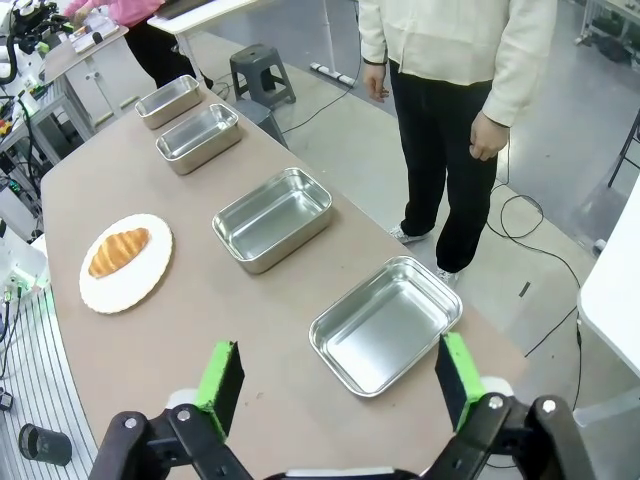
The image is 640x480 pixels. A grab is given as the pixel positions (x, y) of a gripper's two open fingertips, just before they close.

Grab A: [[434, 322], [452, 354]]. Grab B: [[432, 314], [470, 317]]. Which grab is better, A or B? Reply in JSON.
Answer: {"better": "B", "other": "slips"}

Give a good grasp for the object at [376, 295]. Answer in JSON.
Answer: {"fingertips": [[414, 339], [427, 376]]}

